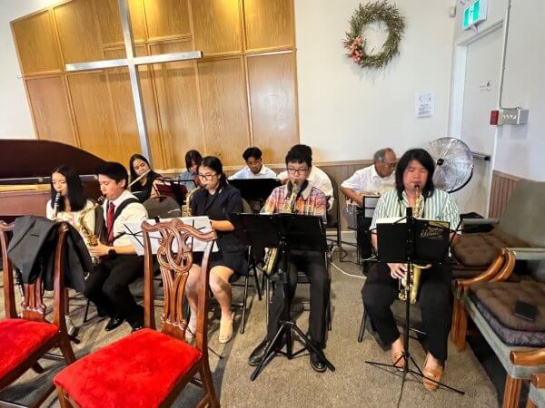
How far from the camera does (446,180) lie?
269cm

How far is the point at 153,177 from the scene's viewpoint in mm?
3557

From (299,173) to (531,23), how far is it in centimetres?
196

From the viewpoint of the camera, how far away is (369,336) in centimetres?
221

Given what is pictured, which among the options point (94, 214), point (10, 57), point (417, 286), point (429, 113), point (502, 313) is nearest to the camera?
point (502, 313)

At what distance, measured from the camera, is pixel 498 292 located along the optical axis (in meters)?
1.65

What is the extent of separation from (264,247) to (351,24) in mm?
2975

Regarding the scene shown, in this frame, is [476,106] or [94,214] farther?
[476,106]

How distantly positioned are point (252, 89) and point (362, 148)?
153cm

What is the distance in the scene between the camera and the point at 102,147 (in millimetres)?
4566

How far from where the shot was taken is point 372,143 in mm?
3959

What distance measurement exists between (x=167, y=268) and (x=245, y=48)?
3.18 meters

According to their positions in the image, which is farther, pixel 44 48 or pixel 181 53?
pixel 44 48

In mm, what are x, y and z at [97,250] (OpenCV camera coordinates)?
(-1192, 319, 2225)

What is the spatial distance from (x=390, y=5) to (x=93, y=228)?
364cm

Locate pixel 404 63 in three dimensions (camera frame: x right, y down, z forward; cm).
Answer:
(148, -158, 366)

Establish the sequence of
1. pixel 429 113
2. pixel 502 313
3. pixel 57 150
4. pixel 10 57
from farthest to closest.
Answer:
1. pixel 10 57
2. pixel 429 113
3. pixel 57 150
4. pixel 502 313

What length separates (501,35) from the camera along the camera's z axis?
2.71 meters

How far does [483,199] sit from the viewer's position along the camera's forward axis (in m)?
3.14

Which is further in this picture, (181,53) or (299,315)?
(181,53)

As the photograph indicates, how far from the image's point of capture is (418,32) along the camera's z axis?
357 centimetres

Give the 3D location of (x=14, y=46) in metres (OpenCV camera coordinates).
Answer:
(-3.52, -2.14, 4.44)

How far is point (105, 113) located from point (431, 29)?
13.6 ft
